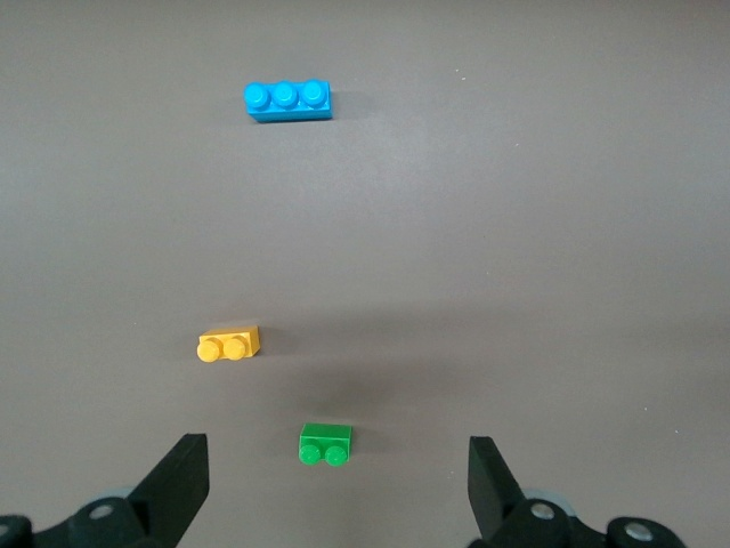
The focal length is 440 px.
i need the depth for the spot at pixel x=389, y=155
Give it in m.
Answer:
0.54 metres
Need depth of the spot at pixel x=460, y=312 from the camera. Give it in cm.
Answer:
57 centimetres
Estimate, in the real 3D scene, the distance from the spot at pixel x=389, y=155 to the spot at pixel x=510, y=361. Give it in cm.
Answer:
30 centimetres
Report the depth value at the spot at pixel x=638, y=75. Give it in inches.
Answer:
21 inches
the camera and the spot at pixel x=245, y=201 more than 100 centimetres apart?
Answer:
Nope
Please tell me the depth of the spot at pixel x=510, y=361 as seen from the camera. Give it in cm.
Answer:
57 centimetres
